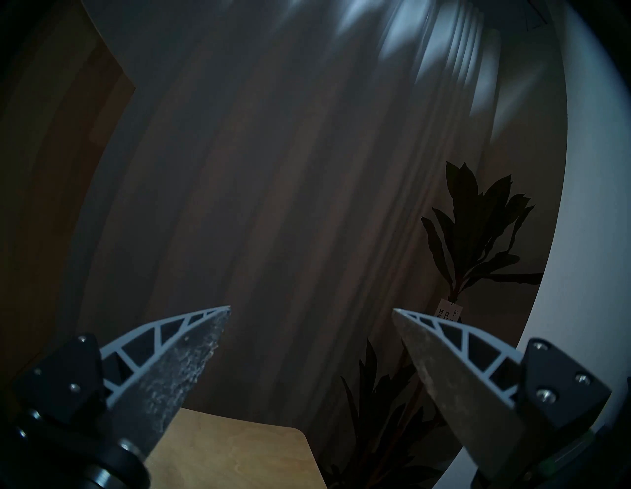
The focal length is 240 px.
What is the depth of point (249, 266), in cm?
82.4
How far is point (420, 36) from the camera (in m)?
1.00
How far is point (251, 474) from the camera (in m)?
0.25
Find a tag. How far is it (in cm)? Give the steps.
Location: (450, 311)
Endpoints: (437, 307), (460, 315)
Size in the image = √((460 − 437)² + (315 − 307)²) = 24 px
True size ≈ 8.2 cm
Distance = focal length × true size ÷ size in the image = 240 × 8.2 ÷ 24 = 82.0 cm
